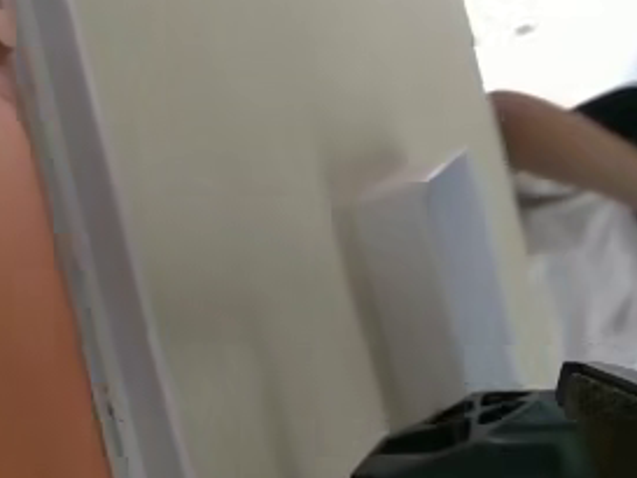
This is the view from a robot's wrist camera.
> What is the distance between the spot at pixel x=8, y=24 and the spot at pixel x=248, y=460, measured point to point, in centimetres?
12.6 centimeters
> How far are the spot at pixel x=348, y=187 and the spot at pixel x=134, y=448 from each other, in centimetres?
17.9 centimeters
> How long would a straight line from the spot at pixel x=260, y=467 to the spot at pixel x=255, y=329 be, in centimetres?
3.5 centimeters
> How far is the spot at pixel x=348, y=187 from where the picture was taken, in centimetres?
32.6 centimeters
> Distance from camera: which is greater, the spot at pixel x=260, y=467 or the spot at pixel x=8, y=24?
The spot at pixel x=260, y=467
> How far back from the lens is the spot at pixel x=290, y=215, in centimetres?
27.3 centimeters
